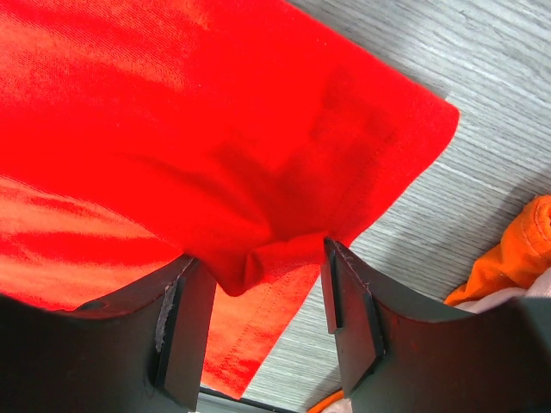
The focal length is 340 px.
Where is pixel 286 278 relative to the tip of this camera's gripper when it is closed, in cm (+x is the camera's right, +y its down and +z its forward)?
(0.8, 2.0, 2.7)

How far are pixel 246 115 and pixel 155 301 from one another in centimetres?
7.9

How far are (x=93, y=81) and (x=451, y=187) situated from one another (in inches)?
5.95

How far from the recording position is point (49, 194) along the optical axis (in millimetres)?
147

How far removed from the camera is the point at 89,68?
0.122 m

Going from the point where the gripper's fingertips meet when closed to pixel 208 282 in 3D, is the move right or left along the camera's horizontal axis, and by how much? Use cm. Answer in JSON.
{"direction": "left", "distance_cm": 2.3}

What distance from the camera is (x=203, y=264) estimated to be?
0.388 feet

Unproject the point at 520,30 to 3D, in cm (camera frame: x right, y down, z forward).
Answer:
(8.2, -5.9, 11.2)

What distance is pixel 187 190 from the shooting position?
0.143 m

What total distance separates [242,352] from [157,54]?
169 millimetres

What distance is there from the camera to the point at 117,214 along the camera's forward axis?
0.149 metres

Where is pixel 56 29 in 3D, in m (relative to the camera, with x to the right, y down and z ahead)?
(-0.076, -0.061, 0.115)

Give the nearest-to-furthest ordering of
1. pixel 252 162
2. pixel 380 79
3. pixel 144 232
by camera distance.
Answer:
pixel 380 79
pixel 252 162
pixel 144 232

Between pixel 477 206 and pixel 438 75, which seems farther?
pixel 477 206

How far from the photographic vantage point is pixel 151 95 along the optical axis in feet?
0.417

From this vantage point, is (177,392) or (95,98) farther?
(95,98)

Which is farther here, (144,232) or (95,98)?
(144,232)

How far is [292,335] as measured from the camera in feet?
0.687

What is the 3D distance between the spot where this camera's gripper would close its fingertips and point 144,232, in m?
0.065

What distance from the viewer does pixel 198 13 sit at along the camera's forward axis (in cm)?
11.2

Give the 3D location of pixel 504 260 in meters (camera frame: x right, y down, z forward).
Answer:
(0.100, 0.024, 0.147)

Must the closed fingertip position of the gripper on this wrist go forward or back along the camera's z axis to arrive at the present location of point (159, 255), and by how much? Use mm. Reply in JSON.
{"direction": "forward", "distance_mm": 22}

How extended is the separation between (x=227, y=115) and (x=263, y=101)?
0.015 m

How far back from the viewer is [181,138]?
0.135 metres

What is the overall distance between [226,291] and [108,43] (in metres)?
0.111

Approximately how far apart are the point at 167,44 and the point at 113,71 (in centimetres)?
2.4

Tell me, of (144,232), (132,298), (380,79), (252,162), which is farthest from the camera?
(144,232)
